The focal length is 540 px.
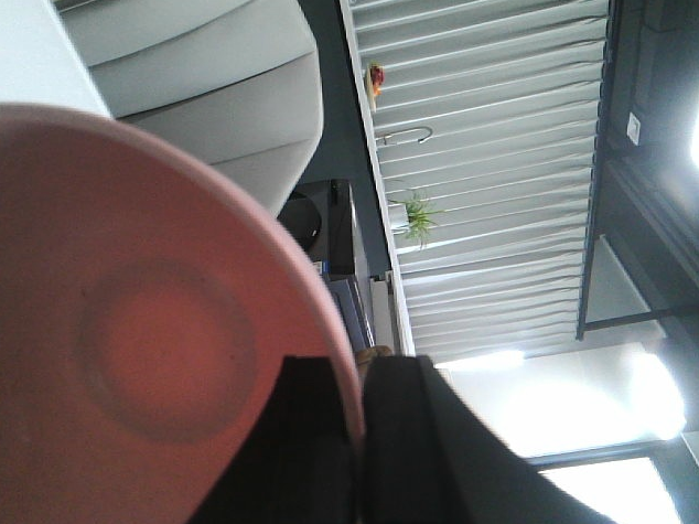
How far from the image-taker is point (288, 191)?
1061 millimetres

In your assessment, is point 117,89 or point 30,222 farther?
point 117,89

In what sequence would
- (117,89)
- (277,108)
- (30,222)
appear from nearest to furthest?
(30,222), (117,89), (277,108)

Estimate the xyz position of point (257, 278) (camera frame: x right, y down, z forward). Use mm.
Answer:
(-24, 4, 141)

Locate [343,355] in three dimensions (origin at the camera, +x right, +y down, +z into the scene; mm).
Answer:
(-1, 17, 99)

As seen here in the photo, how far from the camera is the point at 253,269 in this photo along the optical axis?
0.460 ft

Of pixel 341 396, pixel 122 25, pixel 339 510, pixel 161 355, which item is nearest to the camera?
pixel 339 510

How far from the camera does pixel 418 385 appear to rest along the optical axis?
0.10m

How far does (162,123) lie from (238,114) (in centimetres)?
13.9

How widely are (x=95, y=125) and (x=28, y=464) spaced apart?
0.348 ft

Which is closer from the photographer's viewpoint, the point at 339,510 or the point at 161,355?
the point at 339,510

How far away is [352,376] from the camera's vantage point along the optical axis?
9.8 centimetres

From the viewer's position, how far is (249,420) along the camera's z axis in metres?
0.15

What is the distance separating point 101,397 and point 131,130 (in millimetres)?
97

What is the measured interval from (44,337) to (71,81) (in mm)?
385

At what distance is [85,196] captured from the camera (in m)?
0.14

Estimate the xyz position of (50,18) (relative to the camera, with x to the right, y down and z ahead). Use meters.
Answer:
(-0.248, -0.202, 0.448)

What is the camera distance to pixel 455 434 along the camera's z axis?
85 mm

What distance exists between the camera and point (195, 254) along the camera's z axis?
146 millimetres

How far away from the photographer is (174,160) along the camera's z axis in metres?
0.10

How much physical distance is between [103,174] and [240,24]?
0.88 metres

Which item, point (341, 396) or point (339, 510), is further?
point (341, 396)

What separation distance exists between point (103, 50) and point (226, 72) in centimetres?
20.4
